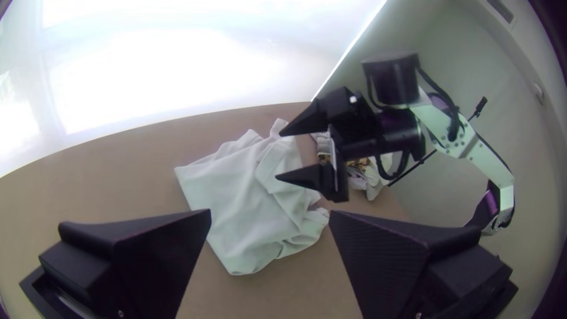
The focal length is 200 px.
**Give me the direct distance from pixel (x=112, y=144) to the shirt located at (x=235, y=203). Measure in millimetres. Digits only.**
296

**Check whether the distance from the camera to pixel (x=271, y=33) exceeds 300 mm.**
yes

**Distance of the shirt located at (x=235, y=203) from camera < 170 mm?**
no

